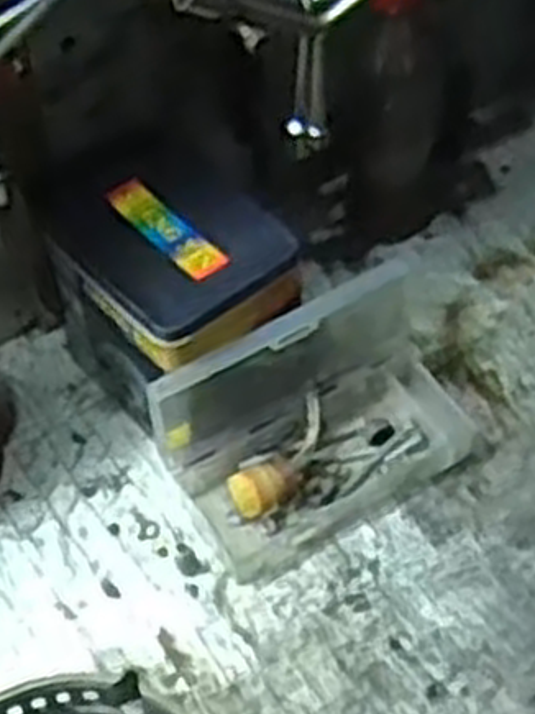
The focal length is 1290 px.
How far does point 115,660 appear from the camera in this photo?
0.662 meters

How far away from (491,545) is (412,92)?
26.2cm

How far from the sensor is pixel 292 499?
700 mm

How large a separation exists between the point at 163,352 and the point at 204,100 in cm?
17.5

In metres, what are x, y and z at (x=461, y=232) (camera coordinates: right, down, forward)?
(0.125, -0.080, 0.829)

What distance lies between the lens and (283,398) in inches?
29.20

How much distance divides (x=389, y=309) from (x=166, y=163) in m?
0.153

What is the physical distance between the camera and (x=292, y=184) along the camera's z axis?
85.7cm

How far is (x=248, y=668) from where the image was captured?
65.6cm

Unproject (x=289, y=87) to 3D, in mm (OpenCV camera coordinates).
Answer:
(12, -138, 670)

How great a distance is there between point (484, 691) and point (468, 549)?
3.22 inches

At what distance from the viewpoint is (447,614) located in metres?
0.669

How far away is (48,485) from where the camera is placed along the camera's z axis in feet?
2.387

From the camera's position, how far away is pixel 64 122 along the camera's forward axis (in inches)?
27.25

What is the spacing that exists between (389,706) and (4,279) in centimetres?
32.4

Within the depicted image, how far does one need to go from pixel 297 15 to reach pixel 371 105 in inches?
5.93

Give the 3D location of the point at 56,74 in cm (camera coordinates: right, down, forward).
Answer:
(-10.8, -14.5, 67.5)

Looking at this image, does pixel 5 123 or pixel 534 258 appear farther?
pixel 534 258

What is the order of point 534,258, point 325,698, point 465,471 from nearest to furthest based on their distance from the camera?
point 325,698 < point 465,471 < point 534,258

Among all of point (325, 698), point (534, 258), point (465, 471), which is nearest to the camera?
point (325, 698)

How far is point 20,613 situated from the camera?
0.679 meters

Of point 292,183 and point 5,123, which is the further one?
point 292,183

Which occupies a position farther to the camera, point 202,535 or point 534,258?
point 534,258
